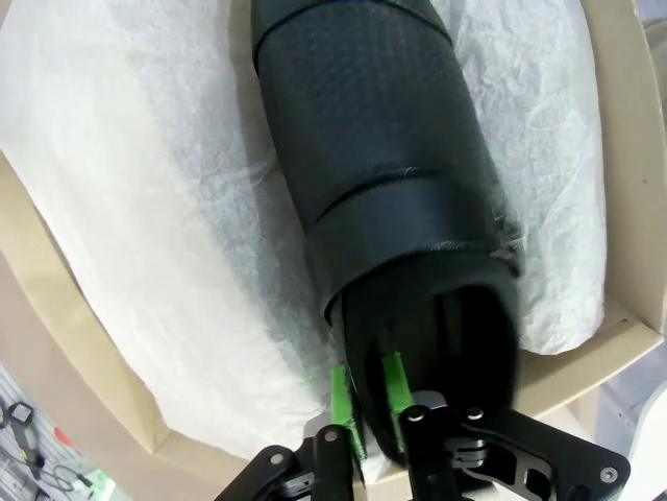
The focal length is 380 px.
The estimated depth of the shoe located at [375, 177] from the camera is 10.5 cm.
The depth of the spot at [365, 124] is 10.5 cm.
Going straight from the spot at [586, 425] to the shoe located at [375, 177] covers 42.3 cm.
